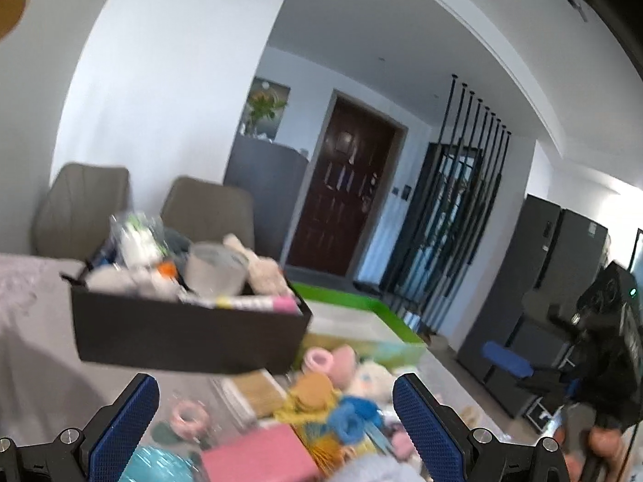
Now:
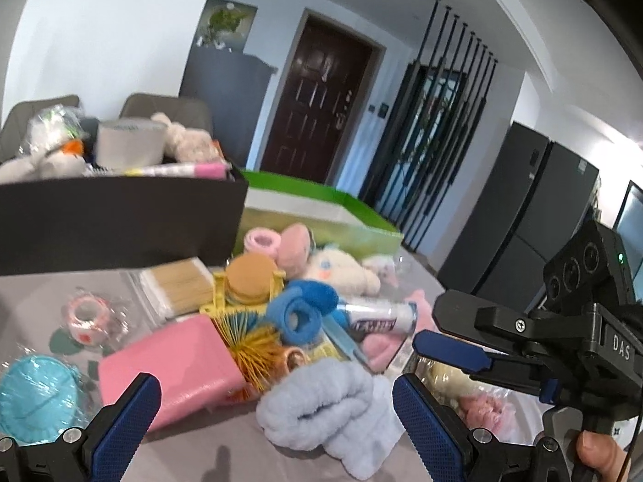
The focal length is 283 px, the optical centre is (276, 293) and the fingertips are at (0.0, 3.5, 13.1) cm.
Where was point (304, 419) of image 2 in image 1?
out of view
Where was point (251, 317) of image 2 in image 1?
[320, 426]
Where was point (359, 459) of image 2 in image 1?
out of view
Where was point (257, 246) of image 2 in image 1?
[315, 365]
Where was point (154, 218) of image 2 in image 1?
[237, 340]
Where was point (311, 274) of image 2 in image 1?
[355, 385]
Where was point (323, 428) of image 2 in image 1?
out of view
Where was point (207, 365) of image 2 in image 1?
[292, 460]
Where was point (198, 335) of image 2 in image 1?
[284, 439]
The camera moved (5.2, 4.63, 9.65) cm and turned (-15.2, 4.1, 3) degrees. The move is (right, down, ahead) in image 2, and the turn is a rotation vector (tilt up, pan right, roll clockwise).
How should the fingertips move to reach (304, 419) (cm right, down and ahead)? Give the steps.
In image 1: out of view, so can't triangulate
Estimated depth ≈ 17.0 cm
Right of the camera ≈ 1.8 cm
Down from the camera ≈ 8.1 cm
Offset = (right, down, depth) - fingertips = (1.8, 8.1, 17.0) - (0.0, 3.5, 13.1) = (1.8, 4.6, 3.9) cm
Would closing now pinch that exact spot? no
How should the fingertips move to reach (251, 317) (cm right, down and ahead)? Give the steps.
In image 1: (320, 426)
Lens distortion: too large to triangulate
Estimated depth ≈ 22.5 cm
Right of the camera = (x - centre x) × depth / focal length = (251 - 276) × 22.5 / 283 = -2.0 cm
Down from the camera = (y - centre y) × depth / focal length = (317 - 293) × 22.5 / 283 = 1.9 cm
Offset = (right, down, depth) - fingertips = (-2.0, 1.9, 22.5) - (0.0, 3.5, 13.1) = (-2.0, -1.6, 9.4) cm
Would closing now pinch that exact spot? no
